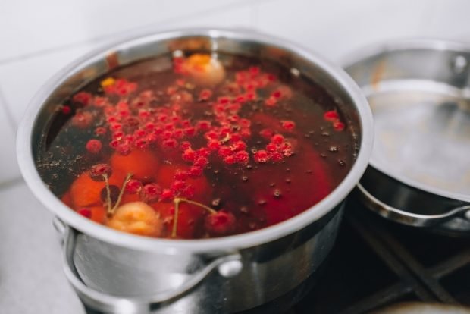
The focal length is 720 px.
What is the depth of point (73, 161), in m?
0.564
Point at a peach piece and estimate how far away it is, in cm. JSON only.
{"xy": [136, 220], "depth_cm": 51.1}
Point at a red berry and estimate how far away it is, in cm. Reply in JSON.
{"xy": [220, 223], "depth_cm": 51.6}
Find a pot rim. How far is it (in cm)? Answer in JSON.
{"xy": [192, 243], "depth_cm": 45.3}
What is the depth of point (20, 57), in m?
0.645
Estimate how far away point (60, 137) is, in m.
0.583
